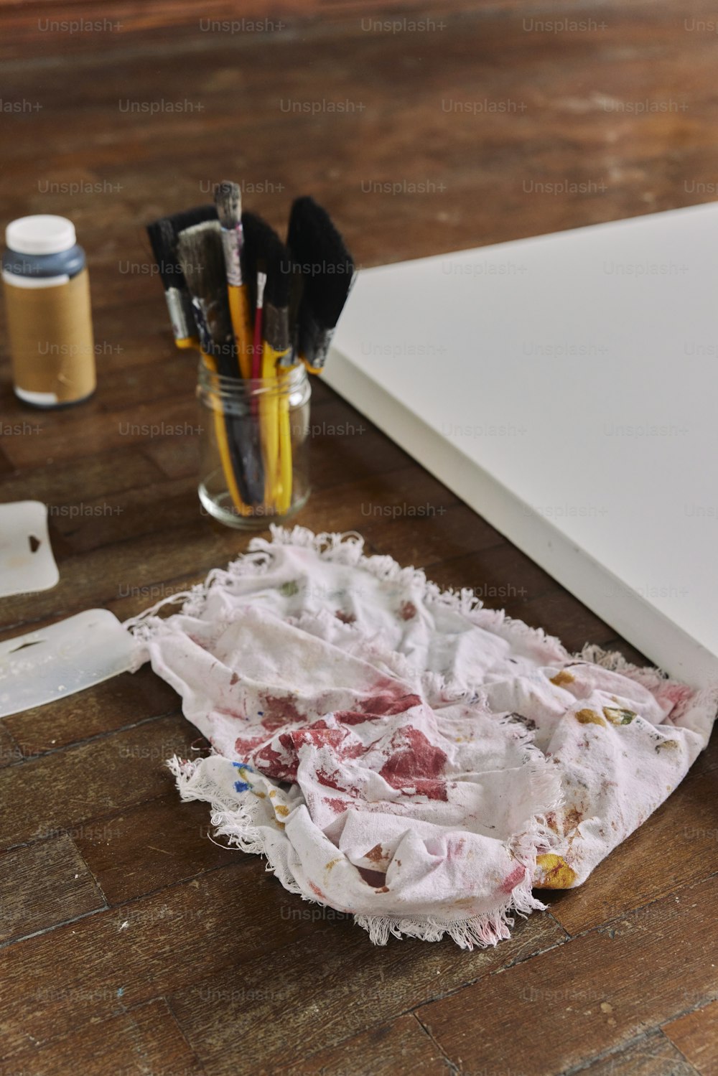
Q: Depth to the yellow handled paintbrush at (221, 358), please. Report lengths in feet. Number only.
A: 4.4
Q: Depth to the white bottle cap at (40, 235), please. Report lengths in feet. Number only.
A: 4.8
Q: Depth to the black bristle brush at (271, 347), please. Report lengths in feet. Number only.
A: 4.3
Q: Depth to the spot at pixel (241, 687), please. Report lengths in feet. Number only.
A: 4.0
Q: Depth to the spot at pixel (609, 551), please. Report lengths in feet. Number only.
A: 4.3
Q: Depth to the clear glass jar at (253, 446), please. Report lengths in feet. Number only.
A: 4.5
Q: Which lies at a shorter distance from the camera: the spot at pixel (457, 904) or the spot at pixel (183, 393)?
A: spot at pixel (457, 904)
